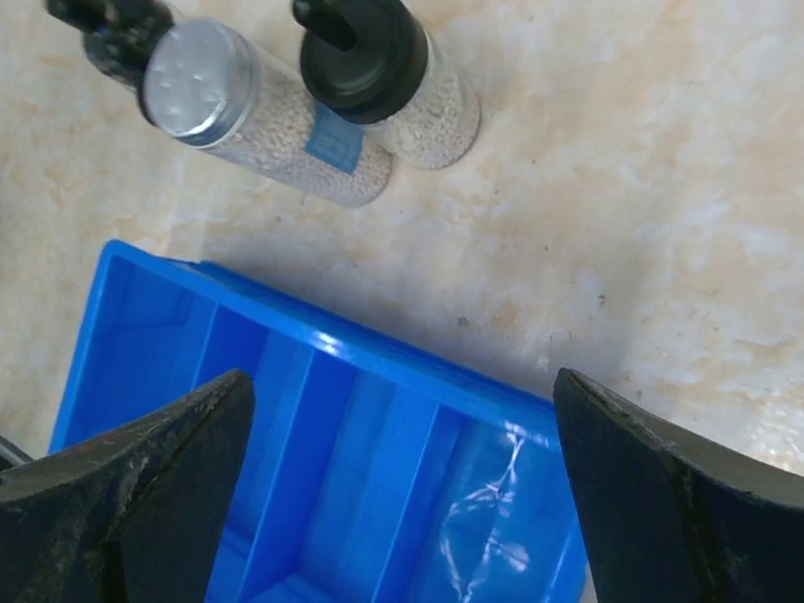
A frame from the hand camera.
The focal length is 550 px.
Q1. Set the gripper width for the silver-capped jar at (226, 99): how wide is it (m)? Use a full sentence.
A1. A grasp on the silver-capped jar at (226, 99) requires a jaw opening of about 0.054 m.

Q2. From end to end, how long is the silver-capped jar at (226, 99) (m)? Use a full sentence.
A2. The longest measurement of the silver-capped jar at (226, 99) is around 0.154 m.

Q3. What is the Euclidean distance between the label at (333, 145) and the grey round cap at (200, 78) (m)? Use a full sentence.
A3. The distance from the label at (333, 145) to the grey round cap at (200, 78) is 0.081 m.

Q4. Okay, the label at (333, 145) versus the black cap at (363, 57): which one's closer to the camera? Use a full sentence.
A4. Of the label at (333, 145) and the black cap at (363, 57), the one in front from the camera's view is the black cap.

